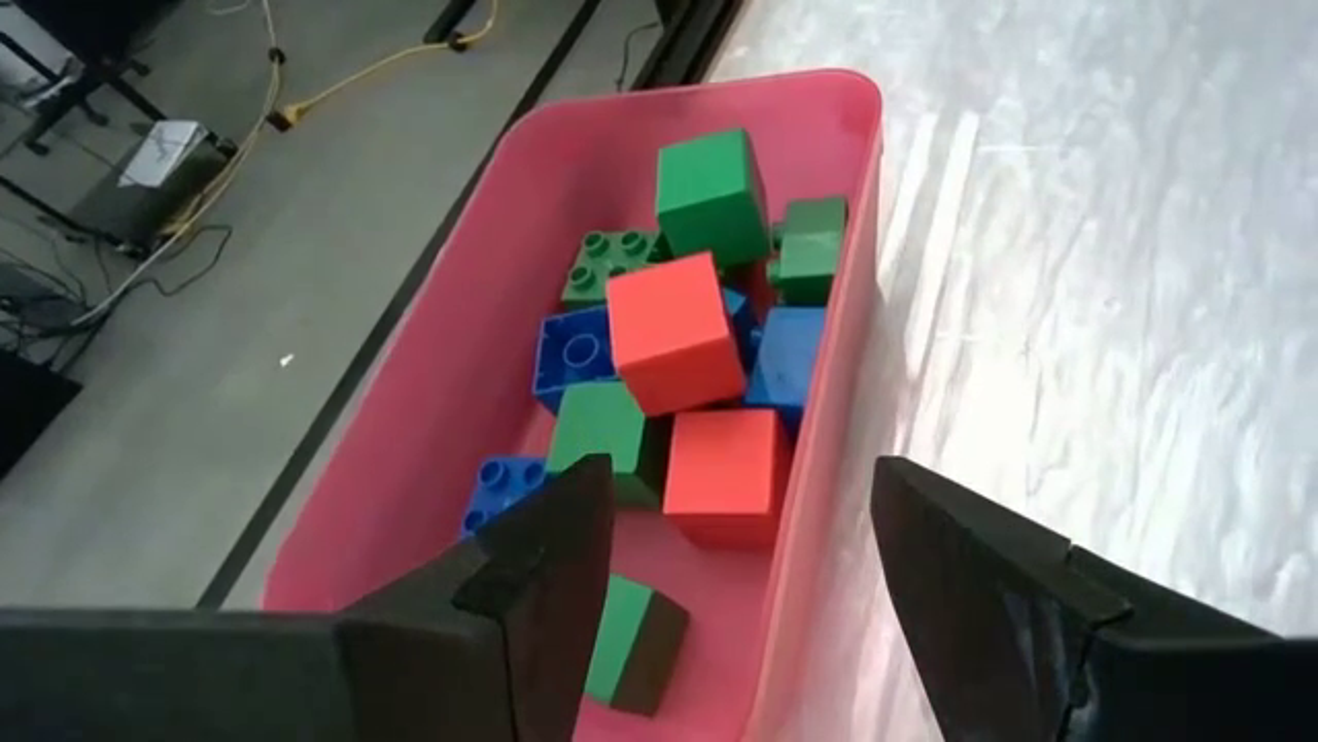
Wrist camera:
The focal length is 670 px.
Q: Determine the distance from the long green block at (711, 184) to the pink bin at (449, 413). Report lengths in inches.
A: 4 in
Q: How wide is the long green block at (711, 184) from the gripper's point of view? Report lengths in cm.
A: 3 cm
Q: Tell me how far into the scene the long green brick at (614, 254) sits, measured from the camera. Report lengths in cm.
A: 25 cm
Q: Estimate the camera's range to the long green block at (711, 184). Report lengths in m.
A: 0.20 m
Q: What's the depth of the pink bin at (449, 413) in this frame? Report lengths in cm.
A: 21 cm
